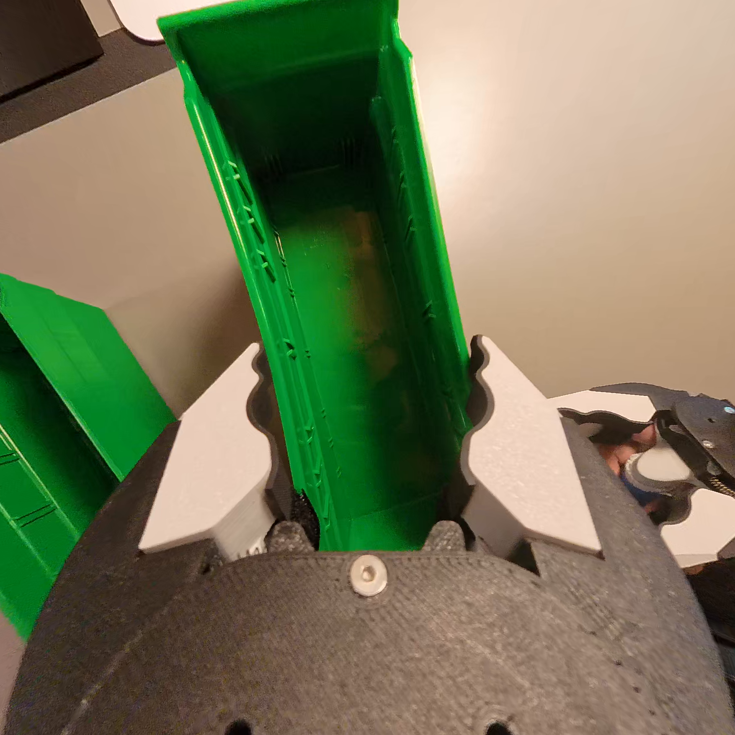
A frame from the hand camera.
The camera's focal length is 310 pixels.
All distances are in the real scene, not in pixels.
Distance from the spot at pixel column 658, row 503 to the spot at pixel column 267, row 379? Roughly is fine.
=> 0.31 m
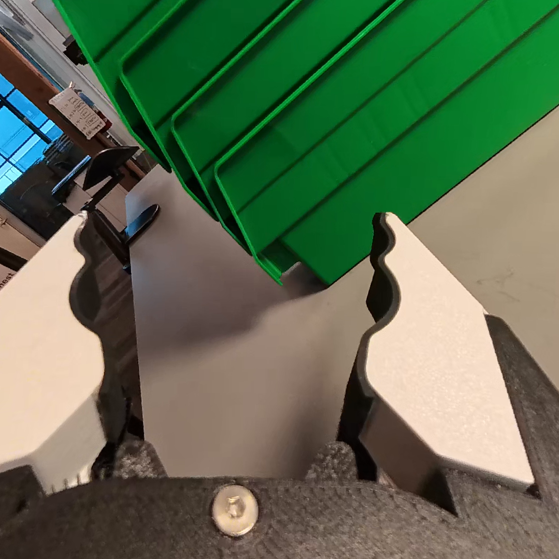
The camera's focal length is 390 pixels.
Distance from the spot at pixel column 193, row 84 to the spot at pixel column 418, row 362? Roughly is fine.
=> 0.12 m
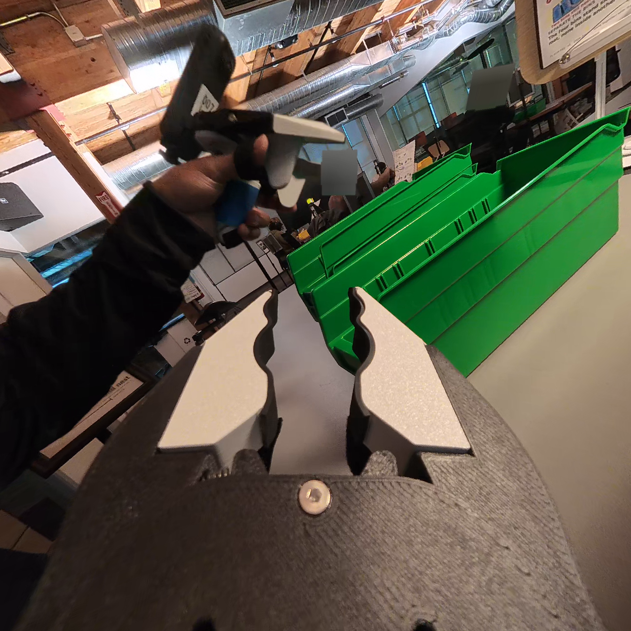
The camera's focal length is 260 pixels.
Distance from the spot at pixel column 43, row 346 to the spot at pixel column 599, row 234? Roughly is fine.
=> 0.54 m
